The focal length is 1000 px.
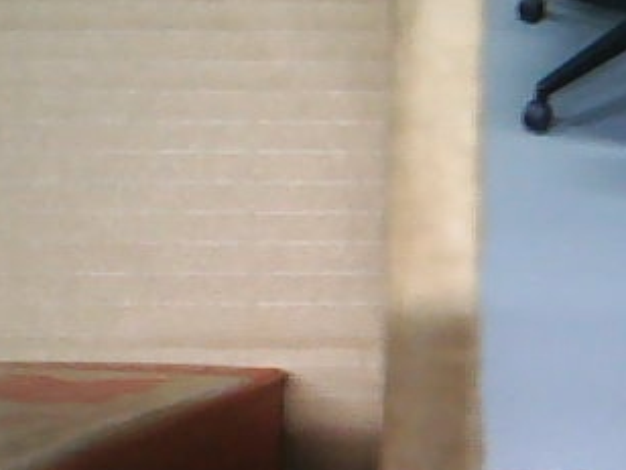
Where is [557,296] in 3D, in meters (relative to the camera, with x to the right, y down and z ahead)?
(0.269, 0.067, 1.075)

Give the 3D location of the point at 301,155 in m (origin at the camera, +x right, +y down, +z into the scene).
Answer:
(-0.003, -0.021, 0.272)

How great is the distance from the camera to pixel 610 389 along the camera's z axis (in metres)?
1.049

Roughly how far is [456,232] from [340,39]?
8.01 inches

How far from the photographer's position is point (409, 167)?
8.4cm

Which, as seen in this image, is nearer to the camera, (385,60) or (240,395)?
(240,395)

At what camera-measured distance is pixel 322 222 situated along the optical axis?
269mm

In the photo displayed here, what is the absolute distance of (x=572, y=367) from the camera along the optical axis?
106.1 centimetres

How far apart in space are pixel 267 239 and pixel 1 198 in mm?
73

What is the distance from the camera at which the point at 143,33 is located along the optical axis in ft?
0.927

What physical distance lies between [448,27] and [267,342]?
179 millimetres

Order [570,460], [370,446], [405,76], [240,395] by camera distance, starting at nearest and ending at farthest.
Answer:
1. [405,76]
2. [240,395]
3. [370,446]
4. [570,460]

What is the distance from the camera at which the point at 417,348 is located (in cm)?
7.9

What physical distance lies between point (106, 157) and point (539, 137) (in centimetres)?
119.7

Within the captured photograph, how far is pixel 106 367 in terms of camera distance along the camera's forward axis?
239 millimetres

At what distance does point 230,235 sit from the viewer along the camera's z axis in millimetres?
269

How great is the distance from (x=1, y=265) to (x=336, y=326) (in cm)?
9.2

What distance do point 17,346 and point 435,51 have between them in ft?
0.666

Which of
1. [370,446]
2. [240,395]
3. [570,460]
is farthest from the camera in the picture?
[570,460]

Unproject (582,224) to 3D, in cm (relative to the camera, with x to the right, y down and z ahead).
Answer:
(30.8, -1.2, 111.9)

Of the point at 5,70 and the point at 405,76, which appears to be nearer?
the point at 405,76

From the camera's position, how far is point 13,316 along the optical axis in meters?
0.277
